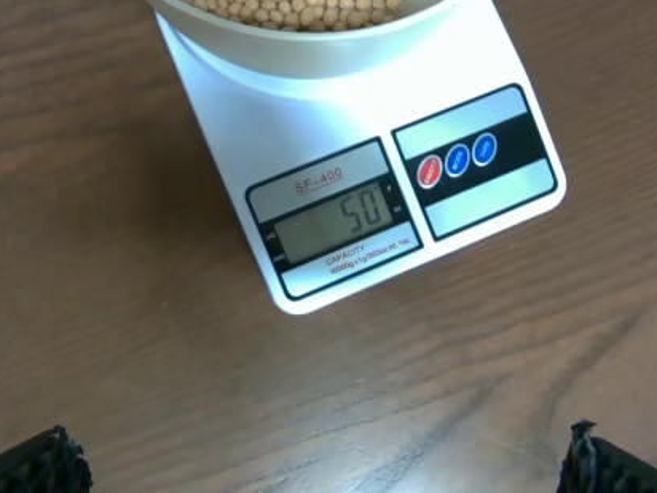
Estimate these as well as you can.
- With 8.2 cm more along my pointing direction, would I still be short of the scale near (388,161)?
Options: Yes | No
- Yes
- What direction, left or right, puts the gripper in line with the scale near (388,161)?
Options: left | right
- right
